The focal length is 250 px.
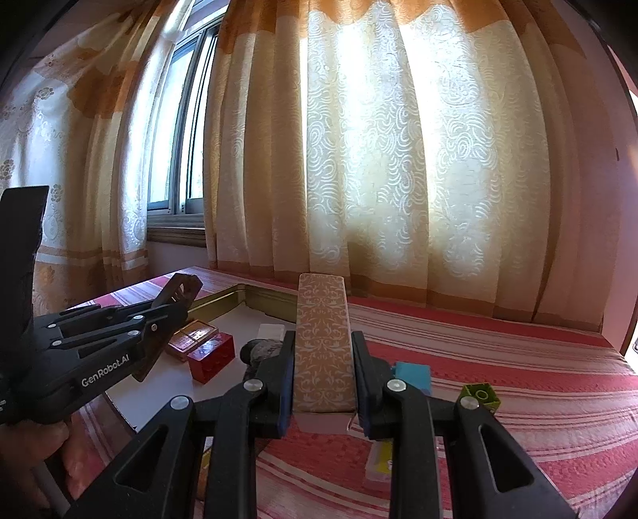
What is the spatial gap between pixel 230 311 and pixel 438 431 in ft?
1.245

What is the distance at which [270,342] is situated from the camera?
0.232 metres

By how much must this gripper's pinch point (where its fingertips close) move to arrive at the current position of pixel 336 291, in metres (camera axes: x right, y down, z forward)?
(0.006, -0.028, -0.002)

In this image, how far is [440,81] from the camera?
12.91 inches

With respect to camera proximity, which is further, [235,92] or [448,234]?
[235,92]

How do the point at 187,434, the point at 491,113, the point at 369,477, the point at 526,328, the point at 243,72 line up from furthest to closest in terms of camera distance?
1. the point at 243,72
2. the point at 526,328
3. the point at 491,113
4. the point at 369,477
5. the point at 187,434

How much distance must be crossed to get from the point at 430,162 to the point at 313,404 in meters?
0.462

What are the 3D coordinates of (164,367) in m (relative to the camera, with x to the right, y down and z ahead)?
(-0.189, 0.111, 0.233)

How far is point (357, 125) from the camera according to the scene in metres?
0.444

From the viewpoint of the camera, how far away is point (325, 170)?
0.449 metres

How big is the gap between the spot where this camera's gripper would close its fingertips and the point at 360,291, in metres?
0.408

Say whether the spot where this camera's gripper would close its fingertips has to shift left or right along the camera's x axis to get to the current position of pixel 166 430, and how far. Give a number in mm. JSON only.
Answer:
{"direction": "left", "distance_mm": 48}

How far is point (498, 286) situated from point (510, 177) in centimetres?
22.2

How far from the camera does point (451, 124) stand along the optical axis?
1.154 ft

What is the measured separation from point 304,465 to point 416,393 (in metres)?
0.144

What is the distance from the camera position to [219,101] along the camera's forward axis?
521 millimetres

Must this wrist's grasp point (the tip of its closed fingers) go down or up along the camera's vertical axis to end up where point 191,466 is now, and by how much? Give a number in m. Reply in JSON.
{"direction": "down", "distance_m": 0.019}

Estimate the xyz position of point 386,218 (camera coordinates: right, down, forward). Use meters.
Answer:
(0.123, -0.109, 0.452)

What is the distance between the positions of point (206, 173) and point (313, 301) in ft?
2.085

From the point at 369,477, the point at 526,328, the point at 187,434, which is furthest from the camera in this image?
the point at 526,328

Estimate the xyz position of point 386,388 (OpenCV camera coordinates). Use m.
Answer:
(0.022, 0.038, 0.075)

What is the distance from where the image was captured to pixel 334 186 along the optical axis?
1.509ft

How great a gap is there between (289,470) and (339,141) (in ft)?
1.747

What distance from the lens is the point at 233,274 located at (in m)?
0.621

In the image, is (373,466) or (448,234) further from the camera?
(448,234)

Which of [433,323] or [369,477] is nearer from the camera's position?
[369,477]

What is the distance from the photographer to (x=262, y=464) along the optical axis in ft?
0.479
